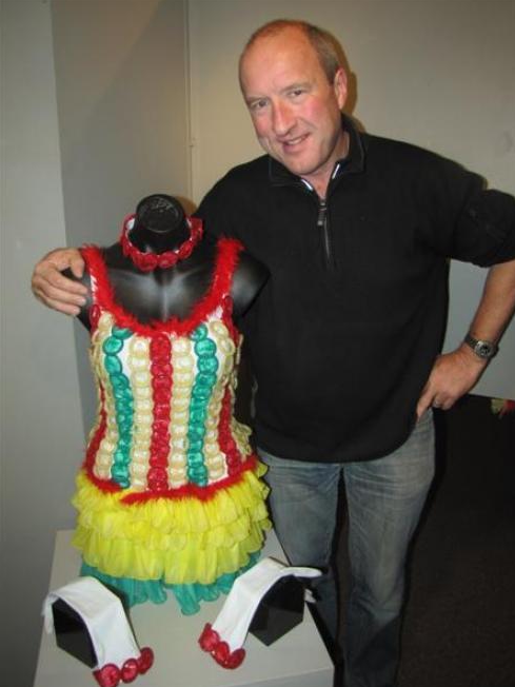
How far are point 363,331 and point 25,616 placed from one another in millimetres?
1239

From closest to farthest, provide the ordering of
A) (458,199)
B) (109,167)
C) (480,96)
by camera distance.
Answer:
(458,199)
(109,167)
(480,96)

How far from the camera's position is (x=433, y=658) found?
1.73m

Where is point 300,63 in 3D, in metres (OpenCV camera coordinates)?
(0.08, -0.51, 0.95)

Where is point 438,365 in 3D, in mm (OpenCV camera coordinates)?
(437, 52, 1264)

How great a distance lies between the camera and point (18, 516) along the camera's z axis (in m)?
1.40

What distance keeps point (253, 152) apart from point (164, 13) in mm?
535

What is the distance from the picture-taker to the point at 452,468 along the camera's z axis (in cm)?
291

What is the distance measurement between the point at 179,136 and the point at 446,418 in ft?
7.62

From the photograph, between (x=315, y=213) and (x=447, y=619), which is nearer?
(x=315, y=213)

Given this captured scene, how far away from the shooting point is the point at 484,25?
1.69m

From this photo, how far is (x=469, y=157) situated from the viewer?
1.80 metres

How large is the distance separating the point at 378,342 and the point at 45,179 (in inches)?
32.3

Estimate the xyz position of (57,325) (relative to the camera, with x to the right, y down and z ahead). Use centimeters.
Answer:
(-50, -5, 130)

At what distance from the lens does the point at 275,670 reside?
35.2 inches

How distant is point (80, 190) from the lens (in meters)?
1.27

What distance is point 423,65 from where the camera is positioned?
1751 mm

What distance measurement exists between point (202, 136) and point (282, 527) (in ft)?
4.86

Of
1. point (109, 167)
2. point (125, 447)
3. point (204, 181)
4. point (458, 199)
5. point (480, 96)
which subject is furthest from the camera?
point (204, 181)

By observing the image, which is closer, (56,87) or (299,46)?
(299,46)

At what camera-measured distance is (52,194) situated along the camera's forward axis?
1.18 m

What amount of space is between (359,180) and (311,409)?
0.50 m

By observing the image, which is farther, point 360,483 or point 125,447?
point 360,483
